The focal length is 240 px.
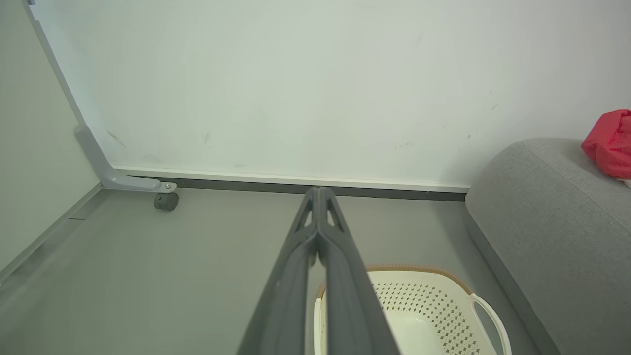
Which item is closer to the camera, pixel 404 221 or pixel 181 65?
pixel 181 65

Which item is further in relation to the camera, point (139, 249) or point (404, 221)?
point (404, 221)

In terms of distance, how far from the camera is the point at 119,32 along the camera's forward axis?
507mm

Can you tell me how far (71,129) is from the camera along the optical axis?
0.55 meters

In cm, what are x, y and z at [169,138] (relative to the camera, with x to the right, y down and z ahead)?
(-42.7, -14.6, 67.3)

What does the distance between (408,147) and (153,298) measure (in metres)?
0.77

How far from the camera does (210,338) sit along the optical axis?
0.46 metres

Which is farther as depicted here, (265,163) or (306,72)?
(265,163)

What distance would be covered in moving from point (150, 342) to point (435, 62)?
881mm

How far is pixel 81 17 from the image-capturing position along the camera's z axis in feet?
1.58

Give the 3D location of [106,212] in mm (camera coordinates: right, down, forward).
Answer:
(-629, 72, 677)

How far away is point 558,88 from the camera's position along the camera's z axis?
1.982 feet

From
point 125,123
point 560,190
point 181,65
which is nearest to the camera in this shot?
point 560,190

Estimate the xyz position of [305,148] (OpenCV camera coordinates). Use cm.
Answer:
(-3.5, -12.0, 70.8)

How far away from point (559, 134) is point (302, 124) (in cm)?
78.6

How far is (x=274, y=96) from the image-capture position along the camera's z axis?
612mm

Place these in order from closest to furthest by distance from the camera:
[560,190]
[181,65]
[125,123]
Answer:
[560,190] → [181,65] → [125,123]

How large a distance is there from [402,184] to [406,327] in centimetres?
43.1

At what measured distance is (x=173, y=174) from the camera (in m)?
0.74

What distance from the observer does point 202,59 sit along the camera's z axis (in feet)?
1.81

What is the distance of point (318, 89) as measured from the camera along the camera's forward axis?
602mm

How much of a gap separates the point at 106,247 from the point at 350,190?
716 millimetres

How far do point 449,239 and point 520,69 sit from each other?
0.49 m
